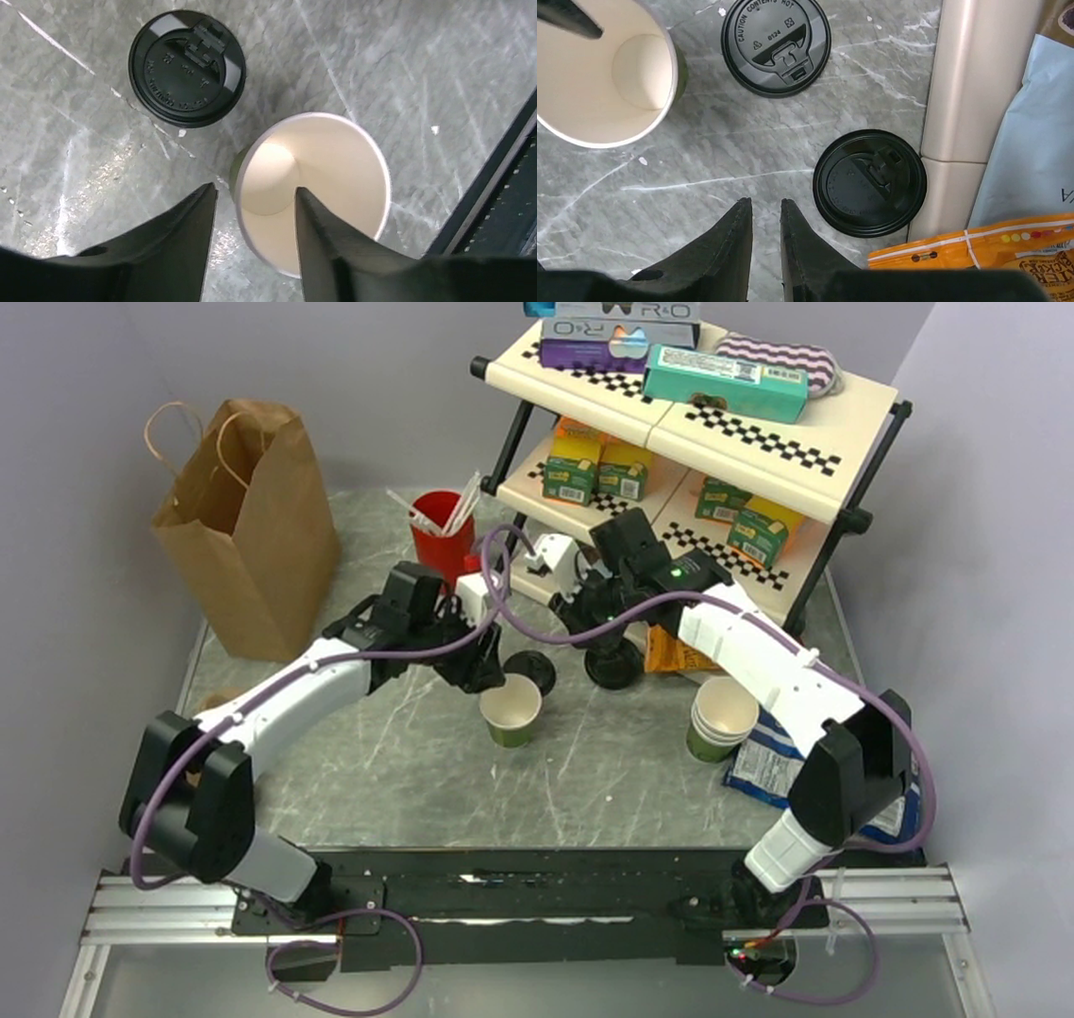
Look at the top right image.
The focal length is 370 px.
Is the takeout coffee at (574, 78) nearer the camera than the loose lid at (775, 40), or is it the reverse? takeout coffee
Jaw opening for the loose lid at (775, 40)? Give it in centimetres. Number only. 8.8
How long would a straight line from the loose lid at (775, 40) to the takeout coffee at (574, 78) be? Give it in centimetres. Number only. 14.8
